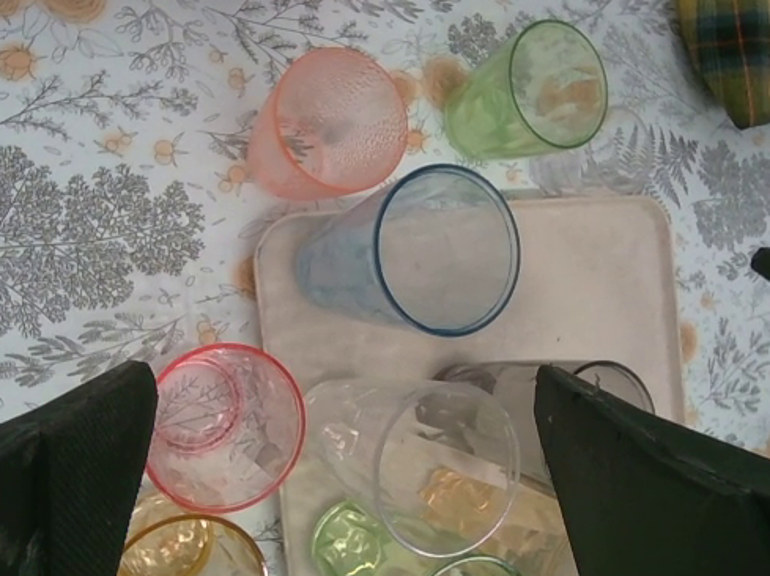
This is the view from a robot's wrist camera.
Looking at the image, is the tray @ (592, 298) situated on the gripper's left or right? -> Going by the photo, right.
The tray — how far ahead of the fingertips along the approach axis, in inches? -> Around 10.0 inches forward.
